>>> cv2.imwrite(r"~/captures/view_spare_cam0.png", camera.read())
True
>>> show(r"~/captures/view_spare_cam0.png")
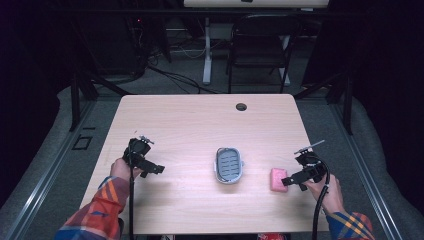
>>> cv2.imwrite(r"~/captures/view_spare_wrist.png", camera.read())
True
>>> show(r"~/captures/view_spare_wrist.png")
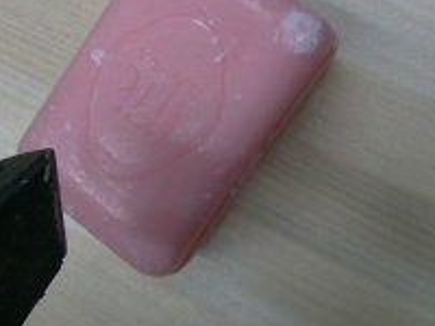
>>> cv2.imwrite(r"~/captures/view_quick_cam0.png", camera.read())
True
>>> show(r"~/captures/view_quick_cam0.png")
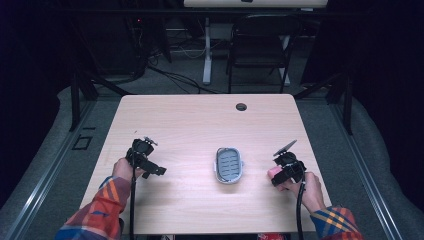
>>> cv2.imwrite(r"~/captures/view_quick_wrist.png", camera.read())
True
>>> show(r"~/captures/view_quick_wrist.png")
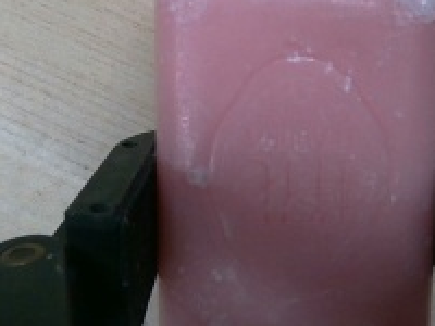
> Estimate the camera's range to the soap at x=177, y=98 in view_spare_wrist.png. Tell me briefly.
The soap at x=177, y=98 in view_spare_wrist.png sits about 112 millimetres away.
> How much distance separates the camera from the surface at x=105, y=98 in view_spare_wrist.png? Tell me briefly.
Estimated at 117 millimetres.
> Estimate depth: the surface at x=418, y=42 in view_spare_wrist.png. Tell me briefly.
The surface at x=418, y=42 in view_spare_wrist.png sits about 128 millimetres away.
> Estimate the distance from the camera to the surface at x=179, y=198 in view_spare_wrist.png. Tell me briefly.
Maybe 114 millimetres.
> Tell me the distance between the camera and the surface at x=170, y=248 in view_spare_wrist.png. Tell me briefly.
About 118 millimetres from the camera.
